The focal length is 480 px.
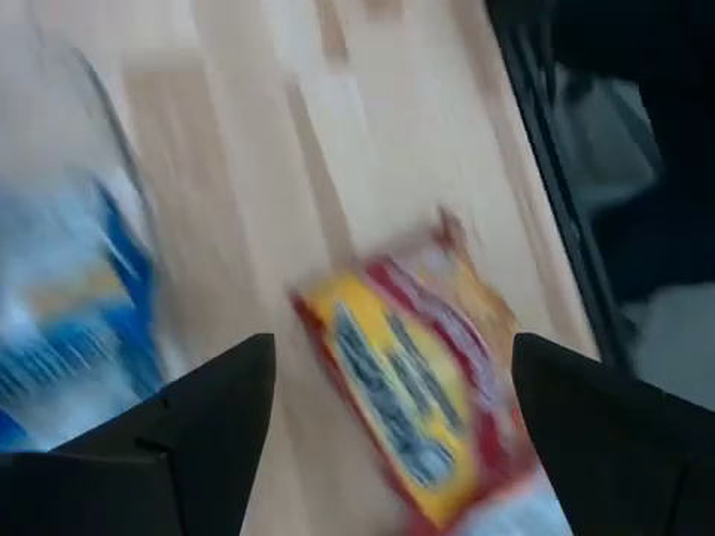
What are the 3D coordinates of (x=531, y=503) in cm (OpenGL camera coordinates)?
(9.7, -13.3, -27.0)

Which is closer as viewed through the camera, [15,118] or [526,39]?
[15,118]

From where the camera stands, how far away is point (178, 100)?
284mm

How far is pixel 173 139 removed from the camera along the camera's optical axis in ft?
0.920

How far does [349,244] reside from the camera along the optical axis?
286mm

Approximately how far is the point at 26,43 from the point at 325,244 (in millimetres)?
207

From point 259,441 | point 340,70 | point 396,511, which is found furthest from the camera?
point 340,70

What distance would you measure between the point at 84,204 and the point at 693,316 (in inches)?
15.52

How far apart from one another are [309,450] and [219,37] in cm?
24.8

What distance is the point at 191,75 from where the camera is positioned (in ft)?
0.943

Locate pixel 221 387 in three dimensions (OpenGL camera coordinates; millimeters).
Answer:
(-22, -19, -76)

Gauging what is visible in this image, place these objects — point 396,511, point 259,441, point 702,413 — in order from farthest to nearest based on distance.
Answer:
point 396,511 > point 259,441 > point 702,413

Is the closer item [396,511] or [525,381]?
[525,381]

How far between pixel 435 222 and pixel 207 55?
6.74 inches

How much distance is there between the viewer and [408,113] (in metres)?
0.307

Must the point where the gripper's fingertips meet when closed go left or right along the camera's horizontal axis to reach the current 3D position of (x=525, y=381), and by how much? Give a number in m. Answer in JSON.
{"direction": "right", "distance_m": 0.027}

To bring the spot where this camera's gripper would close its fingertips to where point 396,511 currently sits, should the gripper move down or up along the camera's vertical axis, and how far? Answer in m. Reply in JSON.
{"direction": "down", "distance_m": 0.111}

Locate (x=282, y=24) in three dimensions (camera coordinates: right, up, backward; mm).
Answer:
(-47, 152, -301)

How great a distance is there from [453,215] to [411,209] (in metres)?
0.027

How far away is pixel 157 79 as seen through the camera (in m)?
0.283

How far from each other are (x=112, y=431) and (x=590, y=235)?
316 millimetres

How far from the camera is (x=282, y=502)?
0.249 metres

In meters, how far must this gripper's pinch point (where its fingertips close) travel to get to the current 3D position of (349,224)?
0.186

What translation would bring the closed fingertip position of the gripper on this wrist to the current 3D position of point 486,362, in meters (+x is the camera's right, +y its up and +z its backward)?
(0.065, -0.034, -0.165)

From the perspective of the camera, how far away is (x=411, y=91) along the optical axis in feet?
1.017

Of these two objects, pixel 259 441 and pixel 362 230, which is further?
pixel 362 230

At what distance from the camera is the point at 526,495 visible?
270mm
